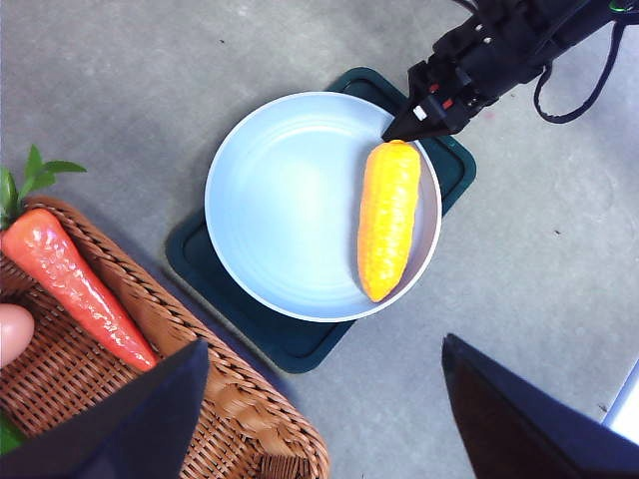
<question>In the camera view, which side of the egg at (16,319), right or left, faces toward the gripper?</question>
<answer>Right</answer>
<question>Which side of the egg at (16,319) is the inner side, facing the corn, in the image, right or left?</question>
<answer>Right</answer>
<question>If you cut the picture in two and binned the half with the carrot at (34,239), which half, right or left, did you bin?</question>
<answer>Left</answer>
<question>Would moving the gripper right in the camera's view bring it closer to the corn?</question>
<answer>Yes</answer>
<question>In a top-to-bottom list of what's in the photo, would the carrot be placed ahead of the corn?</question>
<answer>No</answer>
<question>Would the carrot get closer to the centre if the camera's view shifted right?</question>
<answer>No</answer>
